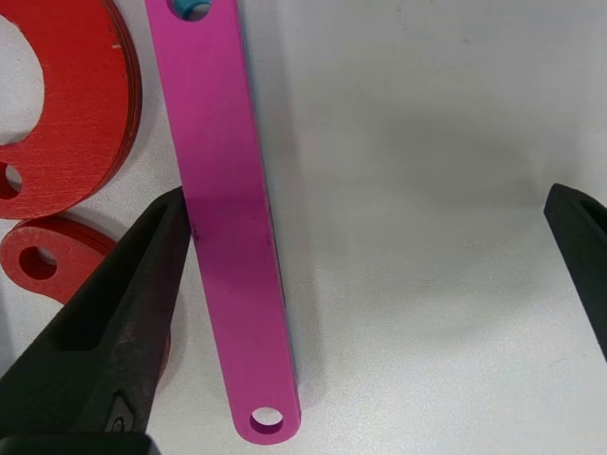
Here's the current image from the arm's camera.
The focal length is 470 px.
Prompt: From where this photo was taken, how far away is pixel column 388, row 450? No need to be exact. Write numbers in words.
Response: Fifteen centimetres

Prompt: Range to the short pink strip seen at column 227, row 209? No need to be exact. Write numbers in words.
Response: Twelve centimetres

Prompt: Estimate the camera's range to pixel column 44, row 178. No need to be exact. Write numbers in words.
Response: Twelve centimetres

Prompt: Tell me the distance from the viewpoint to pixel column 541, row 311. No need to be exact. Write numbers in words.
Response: Thirteen centimetres

